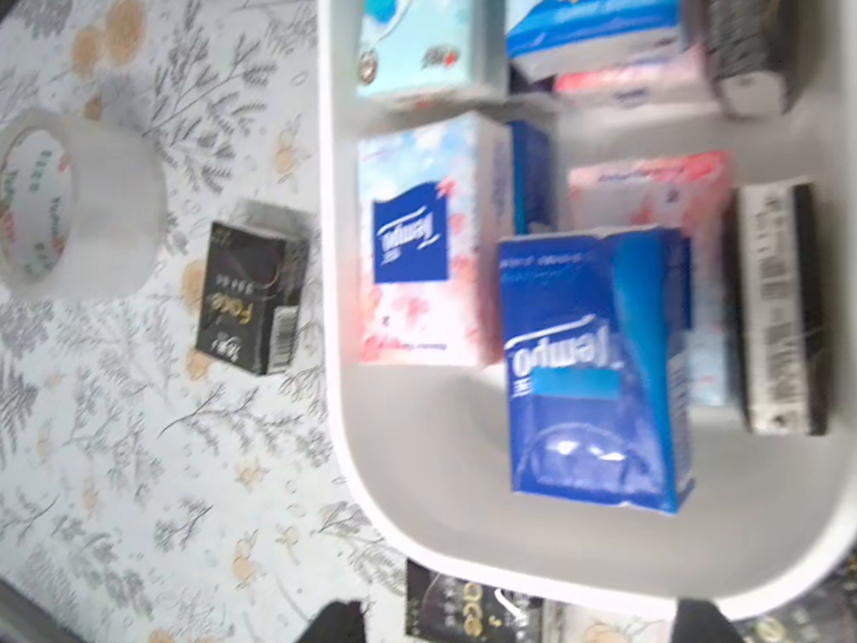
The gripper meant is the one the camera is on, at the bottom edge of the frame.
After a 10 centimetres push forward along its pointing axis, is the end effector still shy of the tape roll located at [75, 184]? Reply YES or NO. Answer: YES
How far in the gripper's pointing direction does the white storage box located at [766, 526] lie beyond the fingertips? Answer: 5.3 centimetres forward.
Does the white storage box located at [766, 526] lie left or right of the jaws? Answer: I'd say right.
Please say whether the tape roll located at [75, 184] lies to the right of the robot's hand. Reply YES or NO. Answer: NO
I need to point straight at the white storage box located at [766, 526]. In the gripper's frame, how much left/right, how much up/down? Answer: It's 6.6 centimetres right and 3.3 centimetres down.
